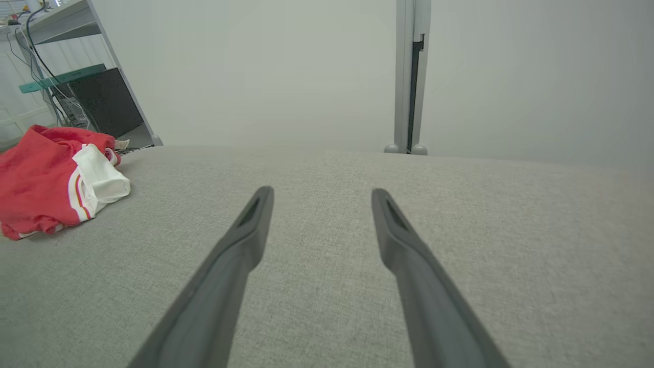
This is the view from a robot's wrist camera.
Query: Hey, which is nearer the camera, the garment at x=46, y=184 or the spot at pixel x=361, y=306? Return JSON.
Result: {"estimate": "spot at pixel x=361, y=306"}
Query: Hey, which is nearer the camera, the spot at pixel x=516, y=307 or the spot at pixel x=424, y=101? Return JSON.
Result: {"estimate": "spot at pixel x=516, y=307"}
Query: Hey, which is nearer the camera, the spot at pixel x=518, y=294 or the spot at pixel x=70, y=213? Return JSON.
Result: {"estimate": "spot at pixel x=518, y=294"}
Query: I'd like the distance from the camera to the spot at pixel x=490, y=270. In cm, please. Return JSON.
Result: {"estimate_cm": 19.0}
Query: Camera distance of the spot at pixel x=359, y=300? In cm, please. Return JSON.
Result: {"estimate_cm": 18.3}
